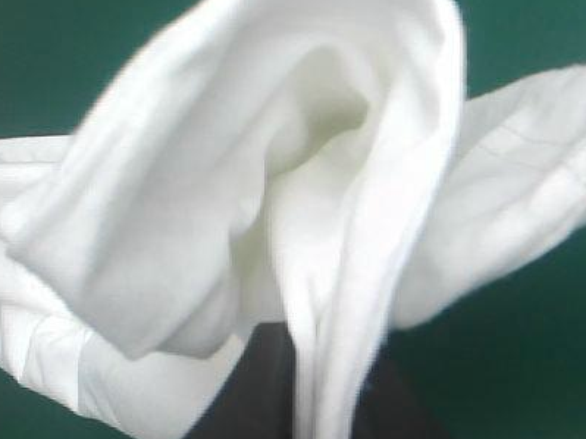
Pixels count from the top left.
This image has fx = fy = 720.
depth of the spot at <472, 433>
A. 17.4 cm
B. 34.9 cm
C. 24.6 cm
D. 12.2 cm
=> C
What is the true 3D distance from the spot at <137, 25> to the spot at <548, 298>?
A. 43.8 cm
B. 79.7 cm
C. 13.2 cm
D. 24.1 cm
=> D
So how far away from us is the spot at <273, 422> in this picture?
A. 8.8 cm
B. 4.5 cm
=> A
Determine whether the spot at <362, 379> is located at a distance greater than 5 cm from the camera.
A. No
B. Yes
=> B
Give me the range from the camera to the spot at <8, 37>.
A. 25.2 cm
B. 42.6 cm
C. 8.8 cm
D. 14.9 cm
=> B
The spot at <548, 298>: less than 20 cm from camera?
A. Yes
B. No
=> B
